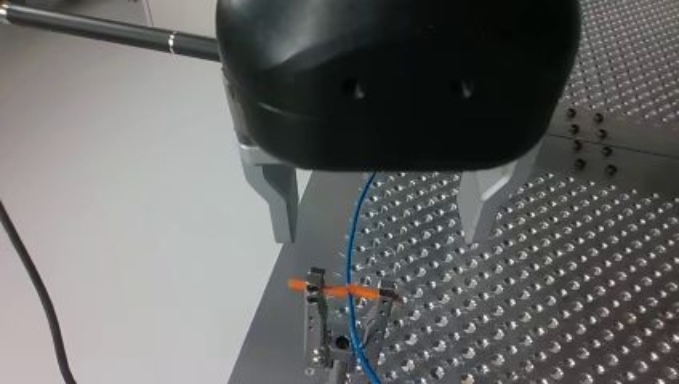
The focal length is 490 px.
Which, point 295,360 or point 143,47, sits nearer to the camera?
point 295,360

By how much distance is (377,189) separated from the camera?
1.463 feet

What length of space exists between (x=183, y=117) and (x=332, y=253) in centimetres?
26.1

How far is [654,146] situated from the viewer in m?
0.521

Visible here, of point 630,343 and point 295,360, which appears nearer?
point 295,360

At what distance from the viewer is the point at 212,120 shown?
539mm

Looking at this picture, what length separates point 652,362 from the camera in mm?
344

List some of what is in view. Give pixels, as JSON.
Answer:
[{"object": "cable", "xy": [349, 242]}, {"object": "orange-banded clip", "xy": [345, 292]}]

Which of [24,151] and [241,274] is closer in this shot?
[241,274]

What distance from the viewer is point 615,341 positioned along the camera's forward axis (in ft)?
1.161

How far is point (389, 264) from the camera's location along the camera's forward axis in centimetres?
38.7

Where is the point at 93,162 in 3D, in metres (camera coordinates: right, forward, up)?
(-0.244, 0.475, 0.044)

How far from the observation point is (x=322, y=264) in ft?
1.257

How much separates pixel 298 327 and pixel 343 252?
0.076 m

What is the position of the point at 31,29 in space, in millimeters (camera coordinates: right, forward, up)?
(-422, 654, 239)

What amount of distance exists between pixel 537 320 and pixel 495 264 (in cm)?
5.4

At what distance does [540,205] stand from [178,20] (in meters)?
1.840

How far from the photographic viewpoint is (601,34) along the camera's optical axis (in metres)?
0.697
